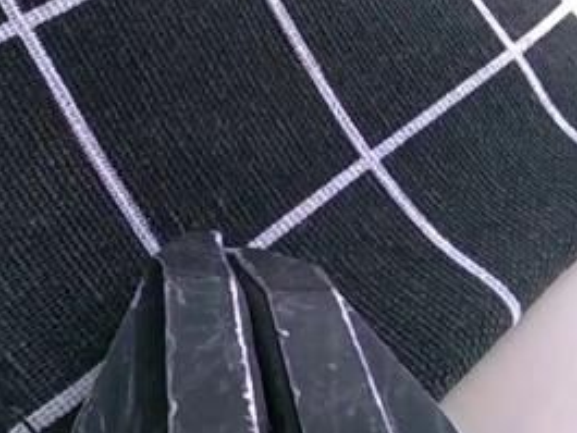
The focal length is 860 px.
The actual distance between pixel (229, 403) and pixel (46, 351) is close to 32 millimeters.
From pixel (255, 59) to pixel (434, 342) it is 45 millimeters.
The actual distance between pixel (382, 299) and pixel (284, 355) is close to 48 millimeters.
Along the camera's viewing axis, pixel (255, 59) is 117 millimeters out.
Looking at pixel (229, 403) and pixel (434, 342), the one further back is pixel (434, 342).
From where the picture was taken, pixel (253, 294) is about 80 millimeters away.
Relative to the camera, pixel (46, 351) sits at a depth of 90 millimeters.
